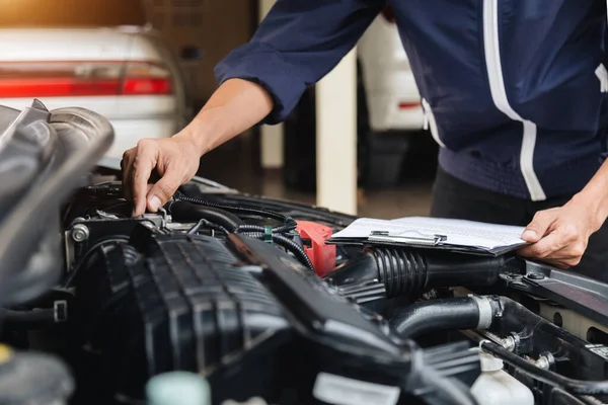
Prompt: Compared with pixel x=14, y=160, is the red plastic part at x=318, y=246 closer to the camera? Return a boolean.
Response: False

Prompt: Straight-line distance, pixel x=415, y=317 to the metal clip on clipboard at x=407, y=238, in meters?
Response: 0.13 meters

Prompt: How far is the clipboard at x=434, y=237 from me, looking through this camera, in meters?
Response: 1.46 meters

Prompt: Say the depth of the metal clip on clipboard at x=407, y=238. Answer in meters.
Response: 1.46 meters

